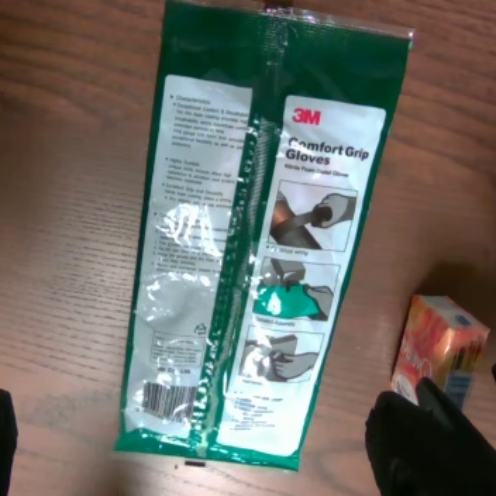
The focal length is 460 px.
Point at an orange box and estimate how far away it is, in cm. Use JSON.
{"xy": [443, 344], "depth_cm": 26.2}
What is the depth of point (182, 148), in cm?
26.9
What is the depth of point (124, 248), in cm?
30.0
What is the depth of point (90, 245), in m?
0.30
